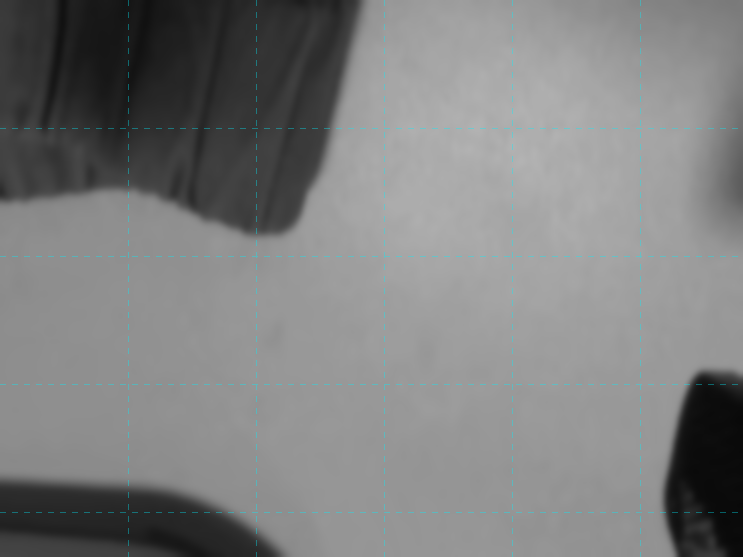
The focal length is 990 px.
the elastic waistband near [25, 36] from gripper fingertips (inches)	2.9
